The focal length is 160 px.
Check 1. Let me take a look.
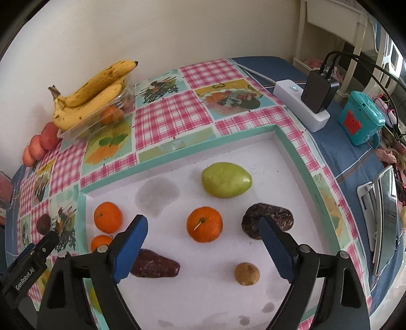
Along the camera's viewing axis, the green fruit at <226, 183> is 14 centimeters out.
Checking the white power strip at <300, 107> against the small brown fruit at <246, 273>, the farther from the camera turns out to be the white power strip.
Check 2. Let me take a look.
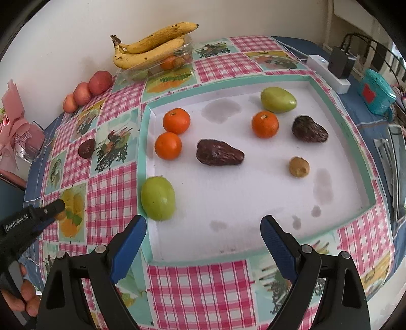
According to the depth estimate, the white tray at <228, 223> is 15 centimeters from the camera.
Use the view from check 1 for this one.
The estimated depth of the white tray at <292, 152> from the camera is 16 centimeters.
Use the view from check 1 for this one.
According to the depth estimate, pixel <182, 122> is 21 centimeters from the camera.
